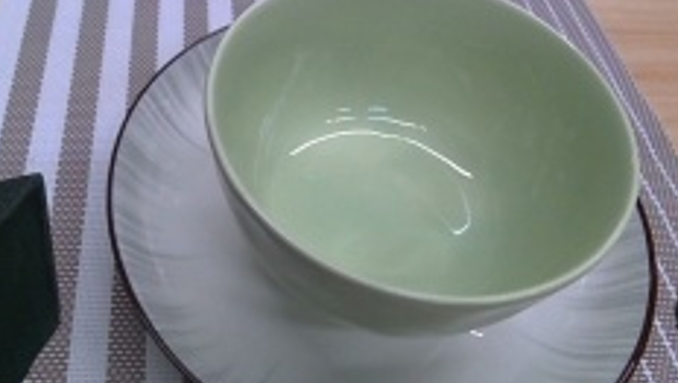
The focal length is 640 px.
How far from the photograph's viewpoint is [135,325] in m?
0.199

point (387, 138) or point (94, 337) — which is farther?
point (387, 138)

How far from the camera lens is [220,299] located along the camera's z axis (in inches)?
7.90

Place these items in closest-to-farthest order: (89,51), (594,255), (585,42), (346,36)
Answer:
1. (594,255)
2. (346,36)
3. (89,51)
4. (585,42)

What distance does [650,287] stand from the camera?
20.5 cm

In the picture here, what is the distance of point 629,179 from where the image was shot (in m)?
0.174

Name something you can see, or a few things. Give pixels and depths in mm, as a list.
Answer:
- white plate [173,293]: 191 mm

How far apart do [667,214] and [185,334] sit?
0.668 feet

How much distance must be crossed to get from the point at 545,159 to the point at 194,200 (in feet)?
0.391

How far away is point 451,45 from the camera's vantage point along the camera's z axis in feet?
0.734

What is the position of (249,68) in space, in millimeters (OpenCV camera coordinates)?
(-28, -38, 193)

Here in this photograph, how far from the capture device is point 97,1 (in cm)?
28.3

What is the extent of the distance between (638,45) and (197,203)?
252mm

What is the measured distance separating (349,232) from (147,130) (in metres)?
0.079

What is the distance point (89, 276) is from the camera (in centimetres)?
20.6

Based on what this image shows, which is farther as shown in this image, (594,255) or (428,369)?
(428,369)

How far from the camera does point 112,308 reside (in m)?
0.201

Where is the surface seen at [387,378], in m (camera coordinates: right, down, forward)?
(0.014, 0.057, 0.198)
